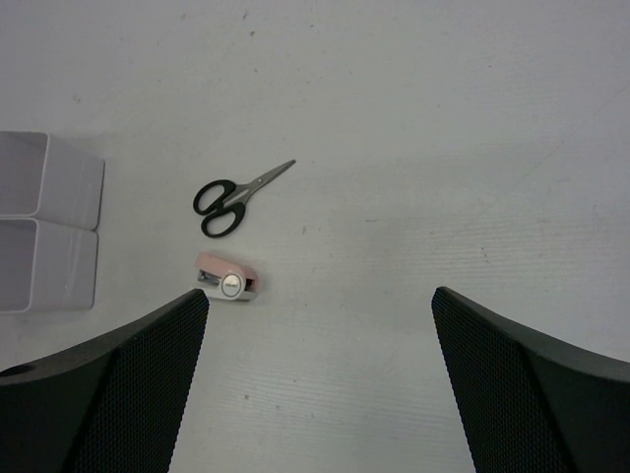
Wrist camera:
Input: Ignore everything else; how wide is the pink stapler at x=226, y=280, in centimetres? Don't use digits.
Output: Three centimetres
Input: How far off is the scissors at x=232, y=201 from whoever took this picture, in centimetres? Don't use digits.
Output: Thirty-nine centimetres
Input: How long does the pink stapler at x=226, y=280 measure from end to end, in centimetres? Don't use digits.
Output: Six centimetres
